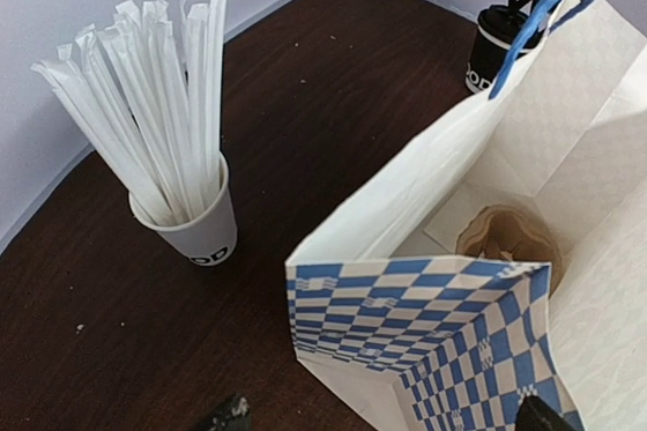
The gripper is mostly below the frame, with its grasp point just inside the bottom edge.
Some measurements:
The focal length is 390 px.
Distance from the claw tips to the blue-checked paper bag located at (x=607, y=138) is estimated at 0.28 meters.
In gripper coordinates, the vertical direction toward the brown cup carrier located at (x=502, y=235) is down.
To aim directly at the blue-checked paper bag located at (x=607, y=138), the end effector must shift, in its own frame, up.
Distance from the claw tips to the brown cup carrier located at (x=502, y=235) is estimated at 0.33 meters.
